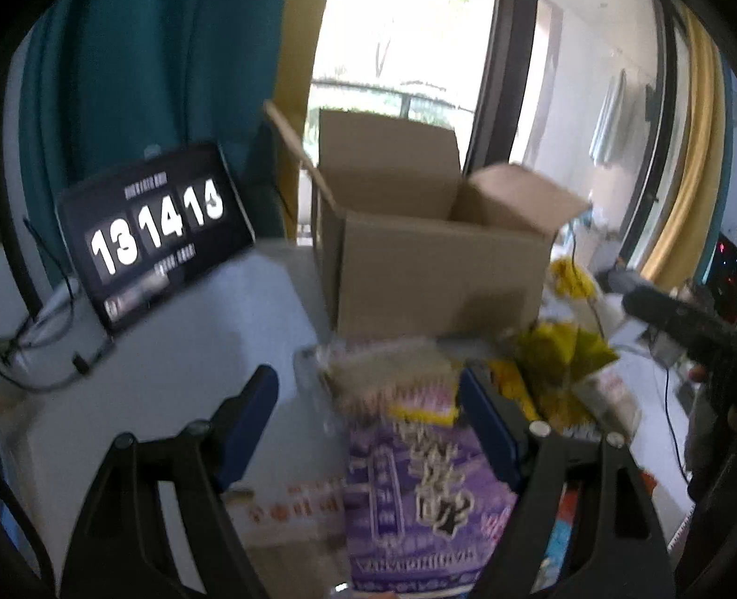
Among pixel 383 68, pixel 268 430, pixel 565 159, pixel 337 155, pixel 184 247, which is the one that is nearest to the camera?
pixel 268 430

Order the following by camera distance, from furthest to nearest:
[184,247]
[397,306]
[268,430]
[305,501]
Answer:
[184,247]
[397,306]
[268,430]
[305,501]

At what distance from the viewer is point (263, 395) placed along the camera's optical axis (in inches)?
3.80

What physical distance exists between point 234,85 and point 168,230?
0.671ft

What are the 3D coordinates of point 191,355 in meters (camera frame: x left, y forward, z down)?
(0.177, 0.245, 0.056)

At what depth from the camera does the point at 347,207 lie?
0.458 m

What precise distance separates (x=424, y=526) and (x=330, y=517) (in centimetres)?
8.6

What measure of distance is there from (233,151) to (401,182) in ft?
0.896

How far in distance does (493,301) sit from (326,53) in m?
1.837

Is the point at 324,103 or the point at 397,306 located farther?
the point at 324,103

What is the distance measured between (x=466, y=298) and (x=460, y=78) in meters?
2.112

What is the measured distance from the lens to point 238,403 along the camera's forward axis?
0.085m

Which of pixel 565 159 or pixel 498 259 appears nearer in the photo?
pixel 498 259

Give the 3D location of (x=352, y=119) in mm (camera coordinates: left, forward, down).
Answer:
(27, 418, -305)

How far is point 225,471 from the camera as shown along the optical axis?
61 mm

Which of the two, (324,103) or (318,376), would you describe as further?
(324,103)

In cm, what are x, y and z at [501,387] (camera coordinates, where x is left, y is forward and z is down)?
(-12.5, 24.0, 8.2)

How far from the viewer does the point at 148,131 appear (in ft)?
0.798

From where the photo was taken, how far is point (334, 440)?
0.213 metres

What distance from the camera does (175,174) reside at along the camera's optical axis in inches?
11.15

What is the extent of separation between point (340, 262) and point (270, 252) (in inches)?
8.78

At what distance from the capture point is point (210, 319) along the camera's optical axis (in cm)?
28.7

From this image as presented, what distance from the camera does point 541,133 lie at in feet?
5.385
